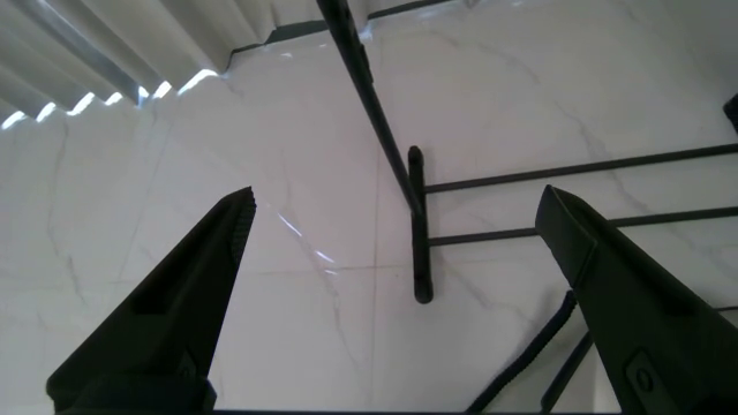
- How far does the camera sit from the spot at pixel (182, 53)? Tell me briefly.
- It's about 4.4 ft away.
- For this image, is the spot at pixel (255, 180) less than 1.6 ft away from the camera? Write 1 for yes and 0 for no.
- 0
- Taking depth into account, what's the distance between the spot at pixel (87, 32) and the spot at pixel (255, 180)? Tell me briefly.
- I get 2.5 ft.
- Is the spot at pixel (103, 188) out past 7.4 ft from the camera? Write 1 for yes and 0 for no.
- 0
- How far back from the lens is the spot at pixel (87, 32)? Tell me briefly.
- Close to 4.0 ft.
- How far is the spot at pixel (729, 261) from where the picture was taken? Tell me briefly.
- The depth is 2.3 ft.
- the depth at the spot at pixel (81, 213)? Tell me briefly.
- I'd say 4.2 ft.
